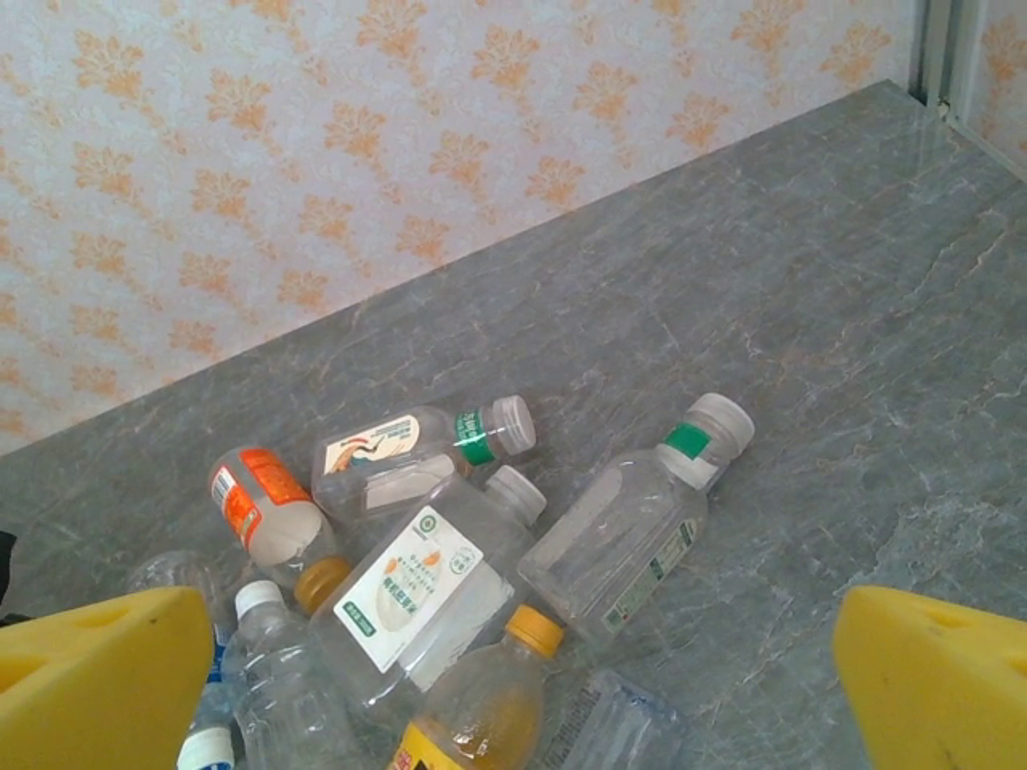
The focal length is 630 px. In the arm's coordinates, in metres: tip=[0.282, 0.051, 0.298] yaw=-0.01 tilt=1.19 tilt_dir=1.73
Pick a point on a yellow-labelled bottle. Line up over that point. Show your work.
Yellow-labelled bottle: pixel (478, 721)
Where the gripper would land: below the picture
Offset right in the picture ~ -0.120 m
Offset up in the picture ~ 0.039 m
Picture right, in the arm's axes = (cos(yaw), sin(yaw)) = (cos(-0.01), sin(-0.01)) = (1.000, -0.010)
Picture up, in the arm's axes = (-sin(yaw), cos(yaw)) = (0.010, 1.000)
Move = offset right * picture right + offset up * picture up = -0.120 * (1.000, -0.010) + 0.039 * (0.010, 1.000) = (-0.120, 0.040) m
Target = tip + move = (0.282, 0.051) + (-0.120, 0.040) = (0.162, 0.091) m
Distance to move = sqrt((-0.120)**2 + 0.040**2) = 0.126 m
Lined up to begin with (within 0.02 m)? 0.126 >= 0.02, so no
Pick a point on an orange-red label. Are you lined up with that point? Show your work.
Orange-red label: pixel (265, 466)
Where the gripper would land: below the picture
Offset right in the picture ~ -0.309 m
Offset up in the picture ~ 0.232 m
Picture right, in the arm's axes = (cos(yaw), sin(yaw)) = (cos(-0.01), sin(-0.01)) = (1.000, -0.010)
Picture up, in the arm's axes = (-sin(yaw), cos(yaw)) = (0.010, 1.000)
Move = offset right * picture right + offset up * picture up = -0.309 * (1.000, -0.010) + 0.232 * (0.010, 1.000) = (-0.307, 0.235) m
Target = tip + move = (0.282, 0.051) + (-0.307, 0.235) = (-0.025, 0.286) m
Distance to move = sqrt((-0.307)**2 + 0.235**2) = 0.387 m
Lined up (within 0.02 m)? 0.387 >= 0.02, so no
